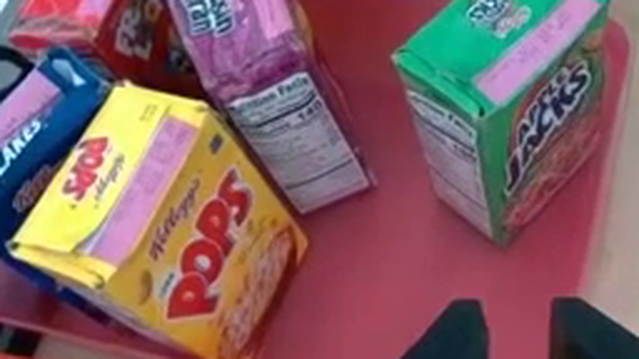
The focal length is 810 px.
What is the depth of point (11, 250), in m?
0.268
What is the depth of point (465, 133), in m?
0.282
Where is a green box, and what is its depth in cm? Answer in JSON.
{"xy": [502, 78], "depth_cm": 27.1}
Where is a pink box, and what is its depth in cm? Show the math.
Position in the image: (265, 53)
Edge pixels: (207, 95), (310, 51)
Apparent size = sqrt((310 - 207)**2 + (95 - 51)**2) = 112 px
True size ~ 4.0 cm
Distance = focal length * true size / apparent size = 810 * 4.0 / 112 = 28.9 cm
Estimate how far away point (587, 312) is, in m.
0.098
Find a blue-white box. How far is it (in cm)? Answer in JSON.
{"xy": [6, 138], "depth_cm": 28.3}
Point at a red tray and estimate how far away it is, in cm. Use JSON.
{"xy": [408, 272], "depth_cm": 37.4}
